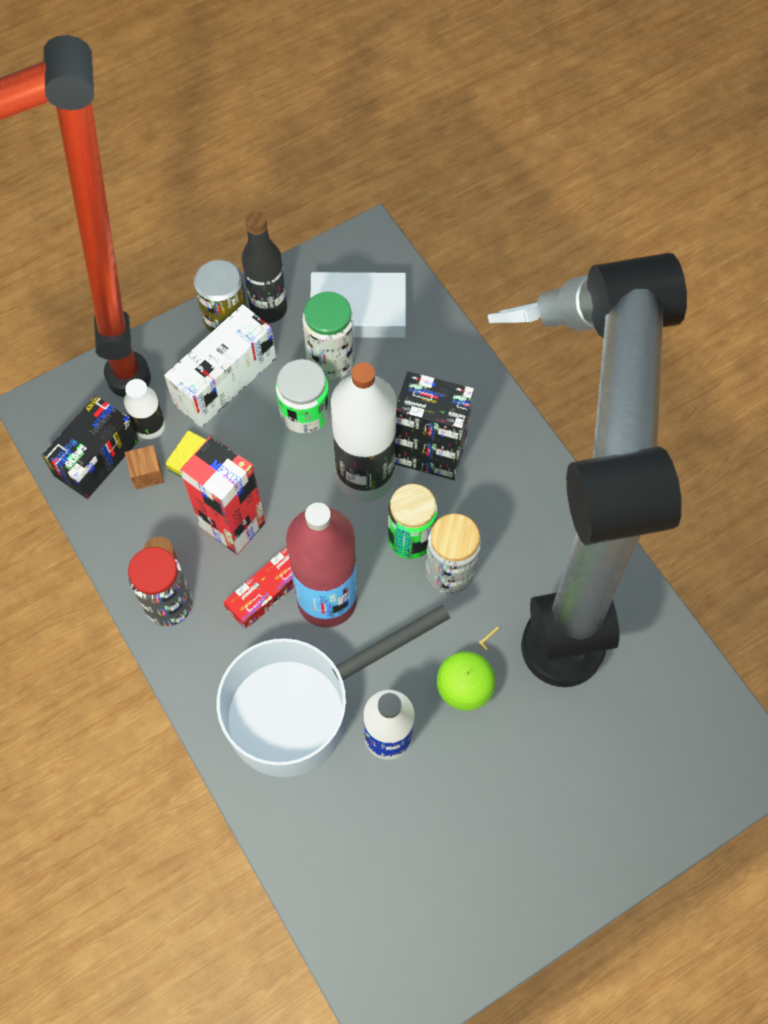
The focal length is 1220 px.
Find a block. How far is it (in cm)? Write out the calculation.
Position in the image: (144, 467)
Opposite edges: (140, 449), (149, 485)
Span in the image = √((149 - 140)² + (485 - 449)²) = 37 px
Physical span ≈ 5.5 cm
Depth = focal length · physical span / span in the image = 1220 · 5.5 / 37 = 181.4 cm
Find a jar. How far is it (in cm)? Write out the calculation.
Position in the image: (452, 553)
Opposite edges: (427, 548), (477, 558)
Span in the image = √((477 - 427)² + (558 - 548)²) = 51 px
Physical span ≈ 7.0 cm
Depth = focal length · physical span / span in the image = 1220 · 7.0 / 51 = 167.5 cm
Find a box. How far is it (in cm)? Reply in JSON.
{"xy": [224, 494], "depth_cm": 161.1}
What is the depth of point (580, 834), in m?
1.64
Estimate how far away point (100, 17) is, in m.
3.10
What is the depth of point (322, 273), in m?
1.95
